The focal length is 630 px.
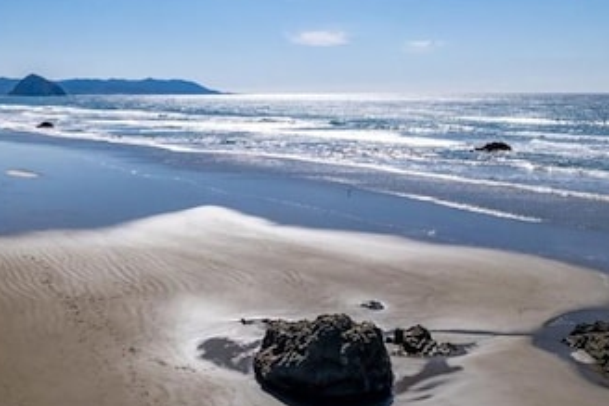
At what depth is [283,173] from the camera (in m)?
28.1

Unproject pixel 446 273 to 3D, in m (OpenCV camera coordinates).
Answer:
(2.70, 1.36, 12.91)

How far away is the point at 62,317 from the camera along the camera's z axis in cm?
936

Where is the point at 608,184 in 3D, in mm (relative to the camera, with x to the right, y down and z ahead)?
(11537, -771, 26310)

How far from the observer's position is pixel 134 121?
234ft

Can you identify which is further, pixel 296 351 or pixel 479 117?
pixel 479 117

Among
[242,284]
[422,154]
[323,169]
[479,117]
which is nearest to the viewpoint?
[242,284]

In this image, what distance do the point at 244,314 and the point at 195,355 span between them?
5.82 feet

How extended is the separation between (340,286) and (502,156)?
2692 cm

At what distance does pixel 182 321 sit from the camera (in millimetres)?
9660

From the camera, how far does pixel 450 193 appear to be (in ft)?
76.6

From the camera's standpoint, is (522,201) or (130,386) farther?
(522,201)

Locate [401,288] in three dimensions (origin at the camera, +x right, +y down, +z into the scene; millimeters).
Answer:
(1711, 1542, 11911)

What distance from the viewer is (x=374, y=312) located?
34.7 ft

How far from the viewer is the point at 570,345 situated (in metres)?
9.63

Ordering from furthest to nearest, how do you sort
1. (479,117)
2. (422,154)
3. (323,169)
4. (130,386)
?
(479,117)
(422,154)
(323,169)
(130,386)

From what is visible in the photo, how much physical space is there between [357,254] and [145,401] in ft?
25.2

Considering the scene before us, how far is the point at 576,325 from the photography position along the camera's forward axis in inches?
414

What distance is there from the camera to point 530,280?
1280cm

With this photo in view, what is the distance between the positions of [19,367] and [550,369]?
22.3 feet

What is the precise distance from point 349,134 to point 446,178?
89.7 ft

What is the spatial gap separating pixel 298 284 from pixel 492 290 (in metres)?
3.50
